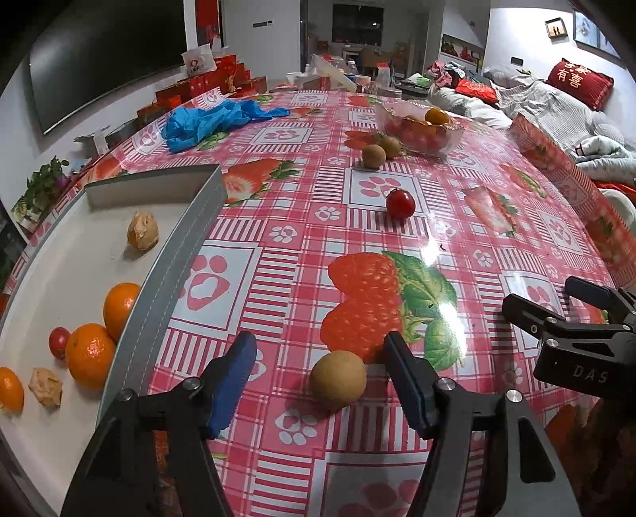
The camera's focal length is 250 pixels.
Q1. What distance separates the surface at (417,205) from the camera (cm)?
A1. ~20.1 cm

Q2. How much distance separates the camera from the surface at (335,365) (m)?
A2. ~0.094 m

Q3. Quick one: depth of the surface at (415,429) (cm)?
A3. ~6.4 cm

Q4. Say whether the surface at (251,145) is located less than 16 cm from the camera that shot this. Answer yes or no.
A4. no

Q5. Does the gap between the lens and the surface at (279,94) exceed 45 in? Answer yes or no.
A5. no

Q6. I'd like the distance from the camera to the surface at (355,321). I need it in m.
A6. ~0.134 m

